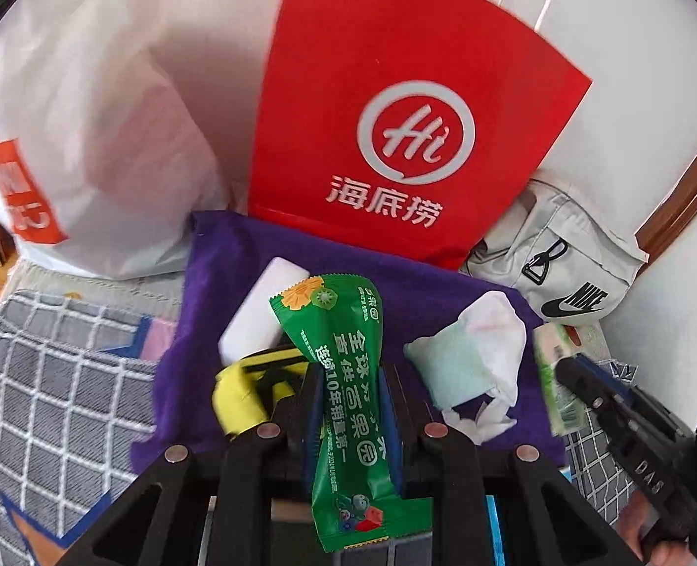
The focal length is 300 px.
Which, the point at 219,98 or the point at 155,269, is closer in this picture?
the point at 155,269

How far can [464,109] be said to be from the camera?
0.177 metres

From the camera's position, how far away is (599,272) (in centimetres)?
30.4

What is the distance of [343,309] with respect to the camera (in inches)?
5.33

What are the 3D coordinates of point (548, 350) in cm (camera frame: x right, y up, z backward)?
(13.4, -4.4, -16.7)

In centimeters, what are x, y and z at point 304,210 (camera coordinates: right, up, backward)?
(-3.8, 6.3, -25.7)

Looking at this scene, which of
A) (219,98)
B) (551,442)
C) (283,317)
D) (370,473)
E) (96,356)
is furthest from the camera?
(219,98)

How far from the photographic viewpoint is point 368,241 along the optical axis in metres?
0.283

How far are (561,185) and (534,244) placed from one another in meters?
0.078

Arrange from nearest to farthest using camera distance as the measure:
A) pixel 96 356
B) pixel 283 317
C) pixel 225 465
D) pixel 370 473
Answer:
pixel 225 465 < pixel 370 473 < pixel 283 317 < pixel 96 356

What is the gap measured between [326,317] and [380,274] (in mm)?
166

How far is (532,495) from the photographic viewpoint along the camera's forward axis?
1.92 inches

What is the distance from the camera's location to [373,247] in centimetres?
28.9

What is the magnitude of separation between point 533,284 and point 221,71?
41.7 centimetres

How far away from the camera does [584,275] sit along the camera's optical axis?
302 millimetres

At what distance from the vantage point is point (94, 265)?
7.13 inches

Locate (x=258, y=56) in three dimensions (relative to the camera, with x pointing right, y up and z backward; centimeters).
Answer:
(-8.6, 21.8, -22.2)

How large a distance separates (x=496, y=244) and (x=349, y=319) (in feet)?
0.837

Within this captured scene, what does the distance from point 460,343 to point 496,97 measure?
0.659ft

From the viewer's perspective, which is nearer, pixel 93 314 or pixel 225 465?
pixel 225 465

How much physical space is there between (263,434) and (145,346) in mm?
187

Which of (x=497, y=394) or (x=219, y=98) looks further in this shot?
(x=219, y=98)

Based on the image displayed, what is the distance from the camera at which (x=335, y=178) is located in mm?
230
